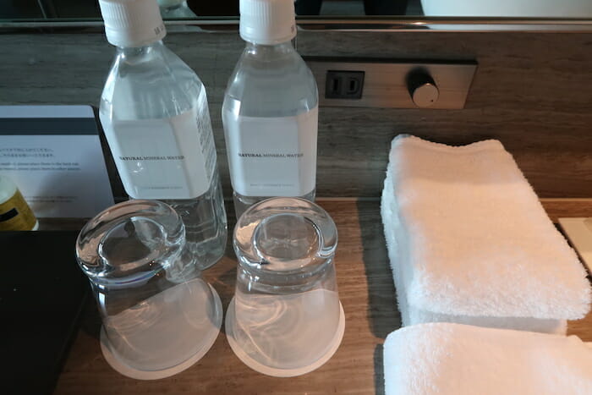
Need the clear glass tumbler at (285, 288)'s length. Use centimeters. Round it. Format: JSON
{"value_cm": 12}
I'd like to know the width of the white label on bottle at (164, 155). Use centimeters. Round it. Format: JSON
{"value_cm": 7}
will need to grip the white terry towel at (476, 240), how wide is it
Use centimeters. Round it. Format: JSON
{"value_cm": 12}
